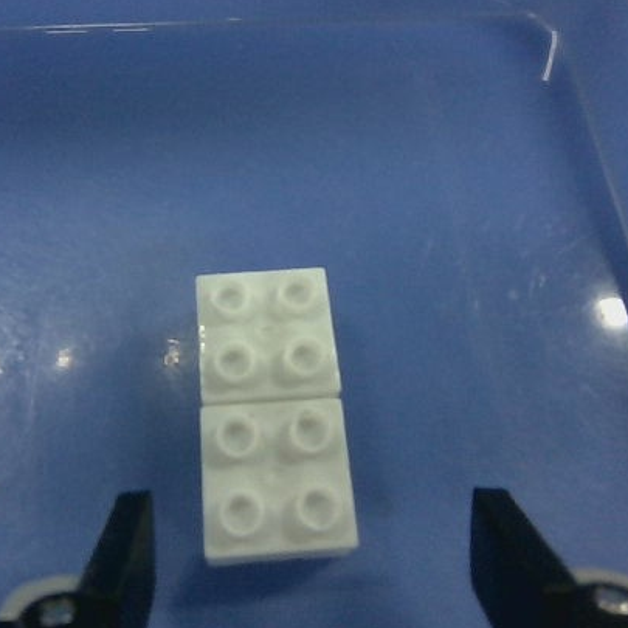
Check the distance from my fingertips to the block seen at (276, 472). Measure in centimetres.
Answer: 1.9
With depth held fixed, what translation aligns the gripper with the blue tray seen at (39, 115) (centimetres)? Count right and down as positive.
Answer: -7.9, -9.8
Tell me the along-axis distance from the gripper's tips to the blue tray. Measure in centimetres.
Answer: 7.0
